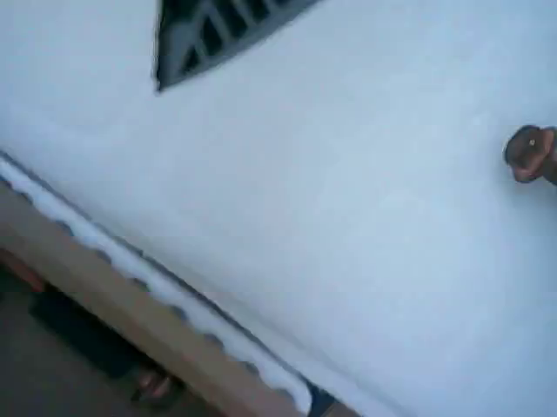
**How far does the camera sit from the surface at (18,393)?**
26.8 centimeters.

